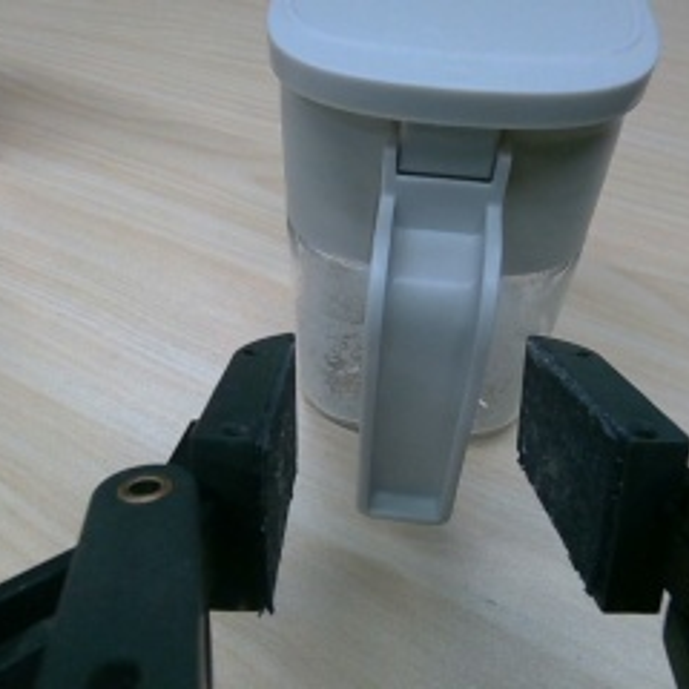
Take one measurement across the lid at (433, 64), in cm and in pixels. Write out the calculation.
Actual size ≈ 6.4 cm
Opposite edges: (274, 64), (653, 64)
Size in pixels = 653 − 274 = 379 px
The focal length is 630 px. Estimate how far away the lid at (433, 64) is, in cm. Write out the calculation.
Depth = focal length × actual size / size in pixels = 630 × 6.4 / 379 = 10.6 cm
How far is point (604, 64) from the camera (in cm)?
10.4
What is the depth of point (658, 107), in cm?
33.5
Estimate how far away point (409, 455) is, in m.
0.132
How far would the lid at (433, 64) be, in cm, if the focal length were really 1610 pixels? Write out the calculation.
Depth = focal length × actual size / size in pixels = 1610 × 6.4 / 379 = 27.2 cm
